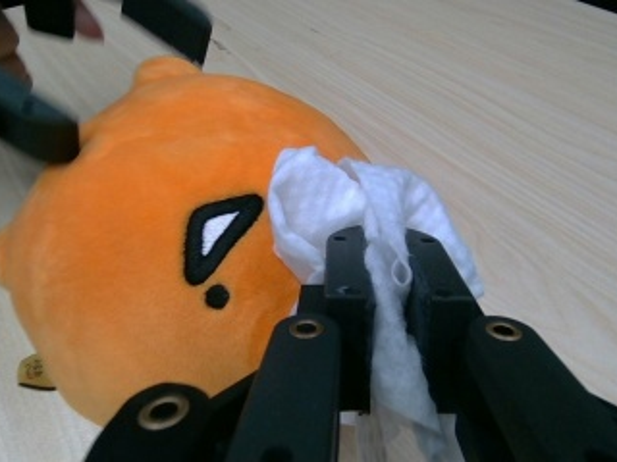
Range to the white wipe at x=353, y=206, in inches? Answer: 4.4 in
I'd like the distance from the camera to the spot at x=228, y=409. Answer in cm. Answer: 6.4 cm
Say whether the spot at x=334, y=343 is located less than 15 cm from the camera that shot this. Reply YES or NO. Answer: YES
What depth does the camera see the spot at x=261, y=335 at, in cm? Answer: 10.5 cm
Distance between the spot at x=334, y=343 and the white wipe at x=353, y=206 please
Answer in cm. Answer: 5.2 cm
